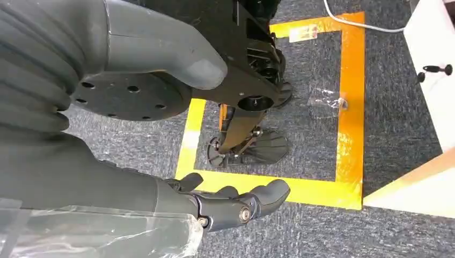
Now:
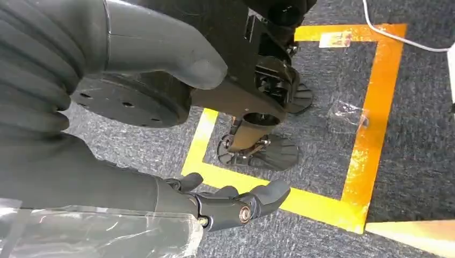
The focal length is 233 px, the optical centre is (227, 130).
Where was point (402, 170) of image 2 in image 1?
[385, 142]
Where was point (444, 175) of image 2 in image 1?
[422, 140]
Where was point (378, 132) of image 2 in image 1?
[357, 111]
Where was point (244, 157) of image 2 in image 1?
[236, 156]
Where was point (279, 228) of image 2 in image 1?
[282, 219]
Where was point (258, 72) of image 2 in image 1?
[250, 55]
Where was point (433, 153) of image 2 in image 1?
[410, 122]
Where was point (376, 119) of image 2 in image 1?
[353, 100]
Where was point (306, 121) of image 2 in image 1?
[289, 112]
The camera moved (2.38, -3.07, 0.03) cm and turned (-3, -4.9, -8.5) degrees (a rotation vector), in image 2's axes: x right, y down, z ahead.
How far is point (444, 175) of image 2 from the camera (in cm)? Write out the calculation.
Same point in image 1: (422, 140)
Lens distortion: small
With the camera's turn undone = (422, 140) rotated by (3, 4.9, 8.5) degrees = (454, 161)
Disparity in y = 161 - 175 = -14 px
Pixels from centre = 161 - 130 = 31 px
Depth = (focal length × move down - pixels from centre × move ahead) / disparity = (233 × (-3.07) - 31 × 0.03) / (-14) = (-715.31 - 0.93) / (-14) = -716.24 / (-14) = 51.2 cm
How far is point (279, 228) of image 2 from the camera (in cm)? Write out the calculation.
Same point in image 1: (282, 219)
Lens distortion: small
With the camera's turn undone = (282, 219) rotated by (3, 4.9, 8.5) degrees = (289, 216)
Disparity in y = 216 - 228 = -12 px
Pixels from centre = 216 - 130 = 86 px
Depth = (focal length × move down - pixels from centre × move ahead) / disparity = (233 × (-3.07) - 86 × 0.03) / (-12) = (-715.31 - 2.58) / (-12) = -717.89 / (-12) = 59.8 cm
